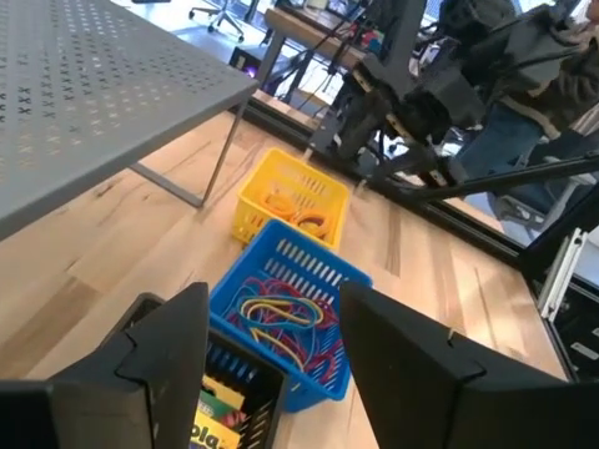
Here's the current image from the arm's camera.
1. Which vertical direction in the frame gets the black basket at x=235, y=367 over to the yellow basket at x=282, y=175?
up
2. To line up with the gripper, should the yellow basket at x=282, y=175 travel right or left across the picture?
left
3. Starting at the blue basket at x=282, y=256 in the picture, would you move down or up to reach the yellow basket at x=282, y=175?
up
